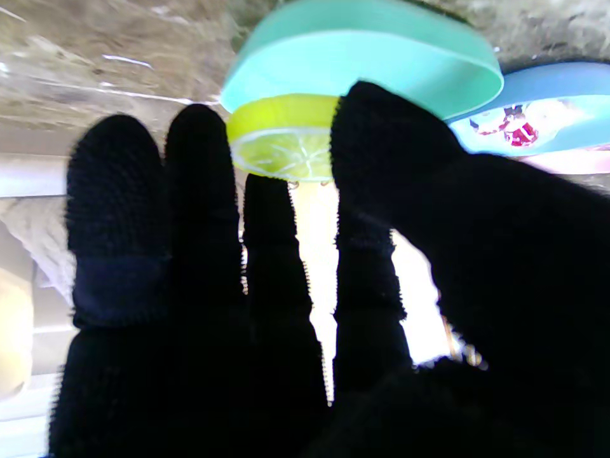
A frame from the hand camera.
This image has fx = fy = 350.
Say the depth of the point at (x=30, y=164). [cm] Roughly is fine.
Approximately 32 cm

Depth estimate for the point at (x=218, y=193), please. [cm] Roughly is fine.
Approximately 10 cm

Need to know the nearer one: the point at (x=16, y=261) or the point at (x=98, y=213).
The point at (x=98, y=213)

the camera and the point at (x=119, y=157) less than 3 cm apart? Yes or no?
No

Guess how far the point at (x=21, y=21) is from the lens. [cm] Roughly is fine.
Approximately 15 cm

